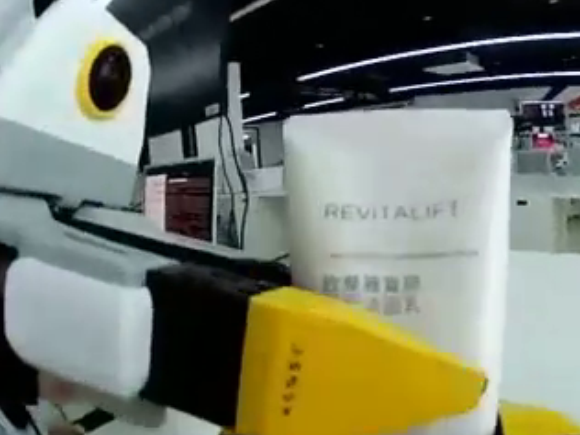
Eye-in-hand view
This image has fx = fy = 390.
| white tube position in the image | [404, 217] |
